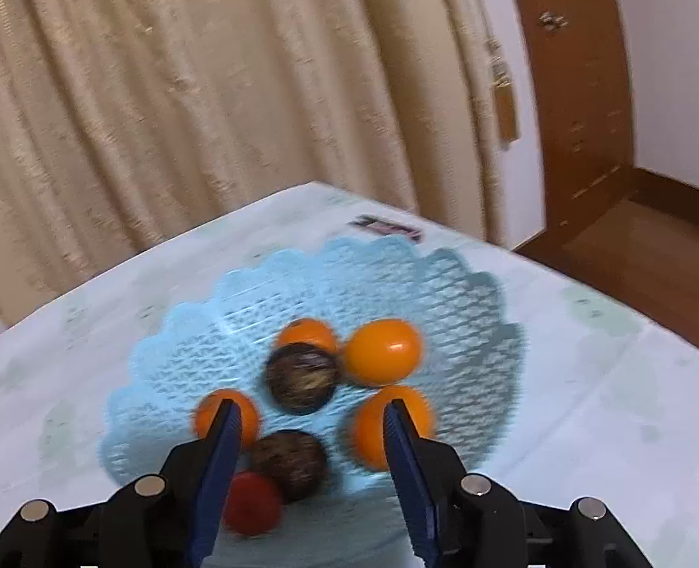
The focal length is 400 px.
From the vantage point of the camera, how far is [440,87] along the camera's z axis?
79.2 centimetres

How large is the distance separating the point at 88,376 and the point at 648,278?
1773mm

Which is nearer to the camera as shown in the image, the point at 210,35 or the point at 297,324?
the point at 297,324

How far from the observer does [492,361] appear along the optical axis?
17.1cm

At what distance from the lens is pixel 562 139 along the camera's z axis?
1343 millimetres

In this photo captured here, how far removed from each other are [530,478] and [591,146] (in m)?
1.806

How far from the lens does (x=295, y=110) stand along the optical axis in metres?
0.737

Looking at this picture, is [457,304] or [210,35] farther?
[210,35]

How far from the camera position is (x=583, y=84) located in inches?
51.82

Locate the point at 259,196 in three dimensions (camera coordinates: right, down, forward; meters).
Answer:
(-0.178, -0.177, 0.778)

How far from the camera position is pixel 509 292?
0.871 feet

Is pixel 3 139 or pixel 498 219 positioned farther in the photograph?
pixel 498 219

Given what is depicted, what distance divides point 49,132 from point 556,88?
156.2 cm

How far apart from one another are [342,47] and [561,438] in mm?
782

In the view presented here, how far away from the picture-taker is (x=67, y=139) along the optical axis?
565mm

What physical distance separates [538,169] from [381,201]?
78.5 cm

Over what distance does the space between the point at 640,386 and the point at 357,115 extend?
2.472 feet

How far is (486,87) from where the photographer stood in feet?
2.695

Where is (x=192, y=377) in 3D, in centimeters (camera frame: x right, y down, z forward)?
(-9.7, 5.8, 23.1)

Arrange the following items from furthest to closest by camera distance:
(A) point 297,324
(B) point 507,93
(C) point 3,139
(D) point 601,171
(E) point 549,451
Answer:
(D) point 601,171 > (B) point 507,93 > (C) point 3,139 > (A) point 297,324 > (E) point 549,451

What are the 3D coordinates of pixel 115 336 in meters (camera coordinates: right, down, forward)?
(-0.234, 0.051, 0.349)

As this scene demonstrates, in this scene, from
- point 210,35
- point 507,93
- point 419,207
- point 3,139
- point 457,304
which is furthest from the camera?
point 507,93

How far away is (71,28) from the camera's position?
1.362 feet
